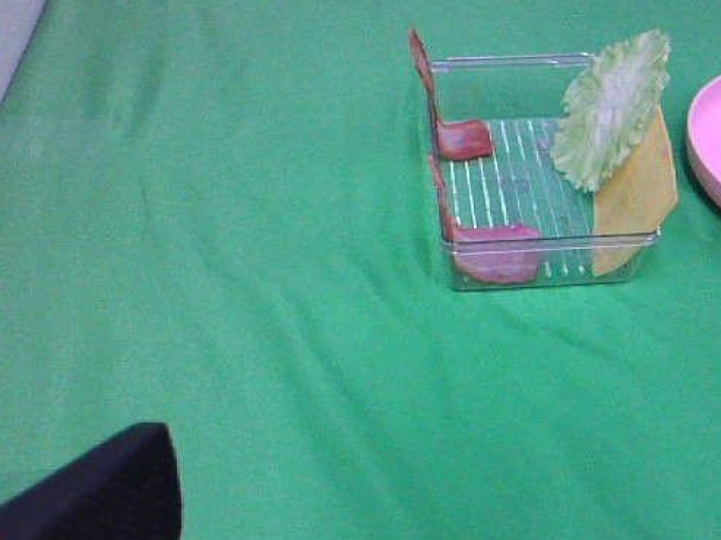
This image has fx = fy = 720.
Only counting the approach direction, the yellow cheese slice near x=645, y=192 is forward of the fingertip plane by 335 mm.
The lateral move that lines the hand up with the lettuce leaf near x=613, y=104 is 110 mm to the right.
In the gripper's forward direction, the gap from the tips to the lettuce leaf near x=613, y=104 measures 410 mm.
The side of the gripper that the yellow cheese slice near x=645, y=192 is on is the right.
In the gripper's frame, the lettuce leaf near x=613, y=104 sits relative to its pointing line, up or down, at 7 mm up.
